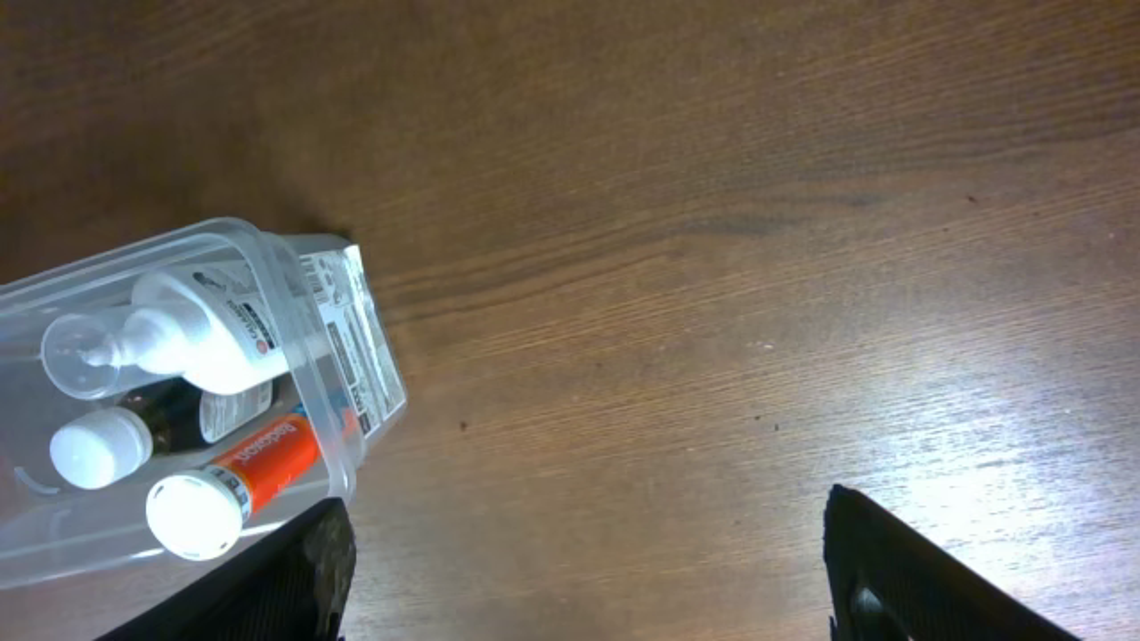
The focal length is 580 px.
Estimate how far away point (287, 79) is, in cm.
31.1
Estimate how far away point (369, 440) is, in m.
0.282
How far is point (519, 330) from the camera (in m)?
0.321
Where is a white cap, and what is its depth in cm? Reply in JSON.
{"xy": [100, 447], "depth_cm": 23.2}
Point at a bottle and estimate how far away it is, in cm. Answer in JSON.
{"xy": [168, 419], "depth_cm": 26.3}
